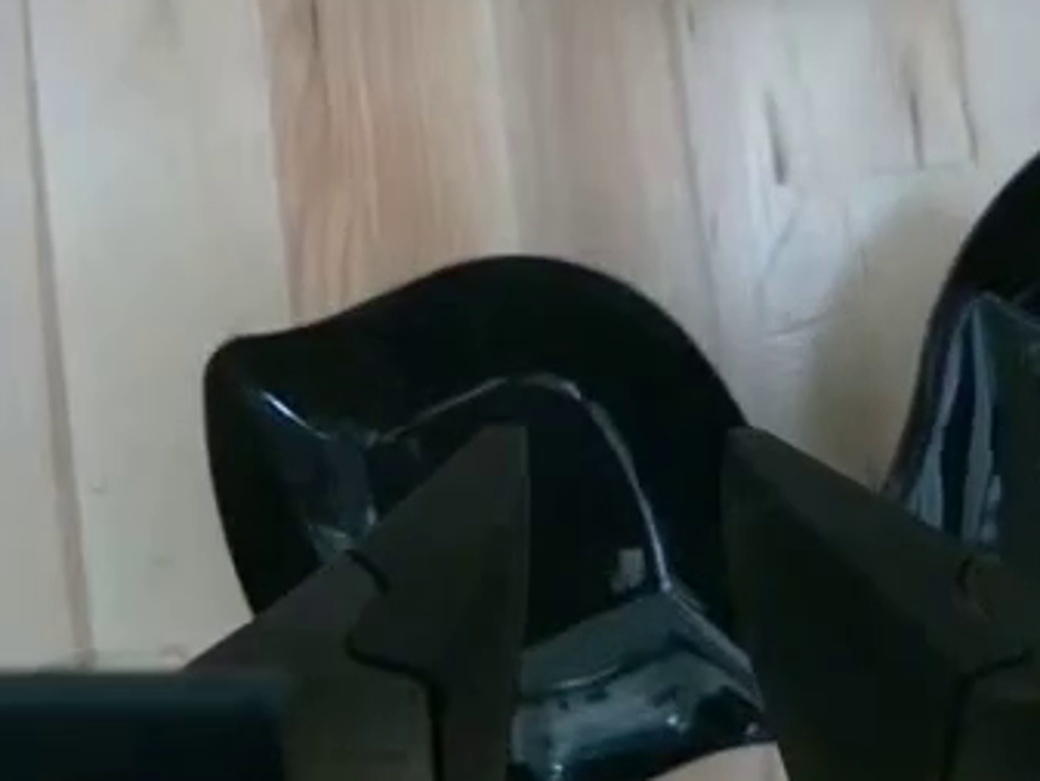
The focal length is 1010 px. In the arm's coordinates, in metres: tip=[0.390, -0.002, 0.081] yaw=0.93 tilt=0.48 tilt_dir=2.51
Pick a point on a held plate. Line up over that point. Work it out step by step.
Held plate: pixel (473, 396)
Where the gripper would land: (594, 447)
Offset right in the image ≈ -0.021 m
Offset up in the image ≈ 0.008 m
Image right, in the arm's axes = (cos(yaw), sin(yaw)) = (cos(0.93), sin(0.93)) = (0.598, 0.802)
Image up, in the arm's axes = (-sin(yaw), cos(yaw)) = (-0.802, 0.598)
Move = offset right · image right + offset up · image up = -0.021 · (0.598, 0.802) + 0.008 · (-0.802, 0.598) = (-0.019, -0.012) m
New position = tip + move = (0.390, -0.002) + (-0.019, -0.012) = (0.371, -0.014) m
Length of the move = √((-0.019)² + (-0.012)²) = 0.022 m
Already lined up (within 0.02 m)? 0.022 ≥ 0.02, so no
